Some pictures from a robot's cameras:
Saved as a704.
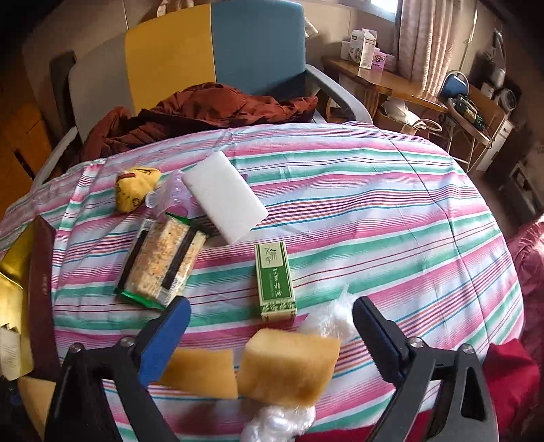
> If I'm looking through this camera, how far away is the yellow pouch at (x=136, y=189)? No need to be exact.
approx. 233 millimeters
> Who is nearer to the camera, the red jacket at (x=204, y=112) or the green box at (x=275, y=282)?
the green box
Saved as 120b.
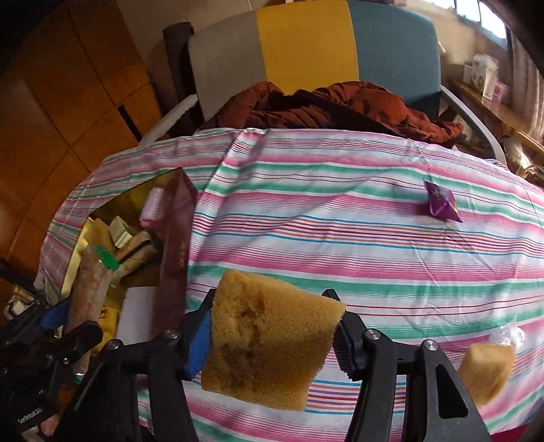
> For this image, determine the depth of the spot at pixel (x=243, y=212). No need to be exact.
approx. 274 millimeters
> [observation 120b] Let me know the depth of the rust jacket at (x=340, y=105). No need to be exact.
approx. 382 millimeters
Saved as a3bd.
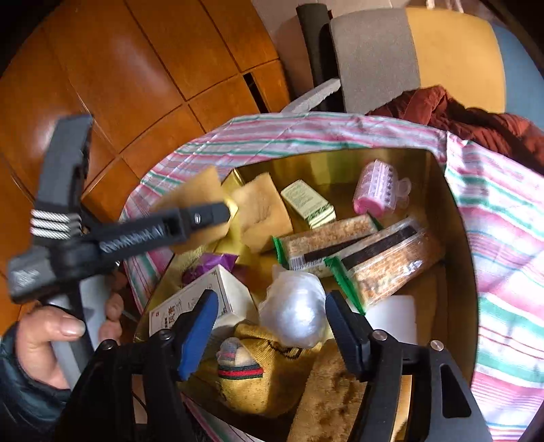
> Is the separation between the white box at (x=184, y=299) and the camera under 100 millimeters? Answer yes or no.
no
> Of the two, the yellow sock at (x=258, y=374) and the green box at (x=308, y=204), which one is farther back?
the green box
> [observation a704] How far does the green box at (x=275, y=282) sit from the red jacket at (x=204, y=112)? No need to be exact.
approx. 437 millimeters
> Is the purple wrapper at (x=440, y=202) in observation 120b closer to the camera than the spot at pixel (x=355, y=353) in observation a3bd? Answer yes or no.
no
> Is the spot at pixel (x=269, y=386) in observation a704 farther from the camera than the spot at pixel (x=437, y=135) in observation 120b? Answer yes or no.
no
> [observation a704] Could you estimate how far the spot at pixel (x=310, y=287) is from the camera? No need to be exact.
approx. 209 millimeters
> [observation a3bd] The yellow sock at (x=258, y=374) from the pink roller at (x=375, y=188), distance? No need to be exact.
approx. 193 millimeters
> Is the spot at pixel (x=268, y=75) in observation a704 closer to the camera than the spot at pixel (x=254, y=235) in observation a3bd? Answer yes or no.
no
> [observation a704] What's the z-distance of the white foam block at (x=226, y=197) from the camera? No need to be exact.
approx. 223 millimeters
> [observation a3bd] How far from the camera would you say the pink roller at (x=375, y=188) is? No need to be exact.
approx. 189 millimeters
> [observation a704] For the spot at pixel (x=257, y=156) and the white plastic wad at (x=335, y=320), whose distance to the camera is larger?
the spot at pixel (x=257, y=156)
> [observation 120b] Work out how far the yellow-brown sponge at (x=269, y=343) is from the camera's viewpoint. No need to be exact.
approx. 86 millimeters
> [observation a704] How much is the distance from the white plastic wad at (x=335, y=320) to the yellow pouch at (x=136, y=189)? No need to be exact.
approx. 279 millimeters
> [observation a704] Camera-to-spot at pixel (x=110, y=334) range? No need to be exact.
approx. 168 millimeters
